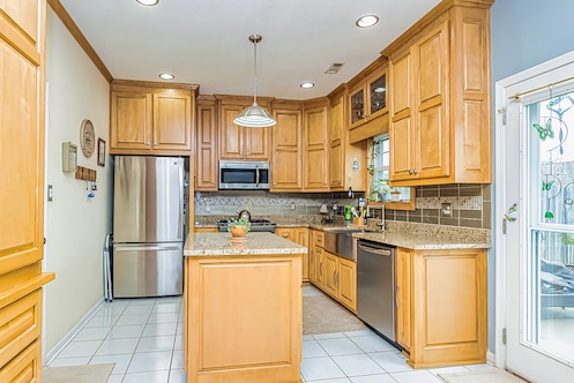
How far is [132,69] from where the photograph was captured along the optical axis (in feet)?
11.9

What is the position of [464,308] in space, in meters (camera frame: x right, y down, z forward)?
(1.29, 0.87, 2.61)

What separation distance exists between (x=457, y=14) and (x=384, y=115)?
114 centimetres

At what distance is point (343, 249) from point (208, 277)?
1.98 meters

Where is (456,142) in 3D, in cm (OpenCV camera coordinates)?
(120, -35, 256)

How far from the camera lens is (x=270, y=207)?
5237 millimetres

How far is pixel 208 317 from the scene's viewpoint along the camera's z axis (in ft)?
6.71

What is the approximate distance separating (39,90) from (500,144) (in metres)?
2.75

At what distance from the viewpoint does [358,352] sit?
8.87ft

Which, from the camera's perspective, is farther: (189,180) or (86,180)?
(189,180)

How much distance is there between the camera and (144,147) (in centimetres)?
405

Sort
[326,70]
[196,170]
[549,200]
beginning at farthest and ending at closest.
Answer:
1. [196,170]
2. [326,70]
3. [549,200]

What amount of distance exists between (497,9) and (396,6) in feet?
2.24

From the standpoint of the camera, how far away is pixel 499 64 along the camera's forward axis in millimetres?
2568

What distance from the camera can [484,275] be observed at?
103 inches

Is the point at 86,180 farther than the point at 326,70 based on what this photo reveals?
No

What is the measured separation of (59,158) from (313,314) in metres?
2.78

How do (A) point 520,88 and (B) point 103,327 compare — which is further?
(B) point 103,327

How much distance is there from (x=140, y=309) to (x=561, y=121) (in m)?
3.91

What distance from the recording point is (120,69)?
3602 mm

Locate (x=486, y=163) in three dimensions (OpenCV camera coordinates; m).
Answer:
(1.43, -0.20, 2.60)

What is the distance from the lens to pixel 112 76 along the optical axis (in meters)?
3.80

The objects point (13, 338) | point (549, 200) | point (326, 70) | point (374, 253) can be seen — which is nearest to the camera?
point (13, 338)
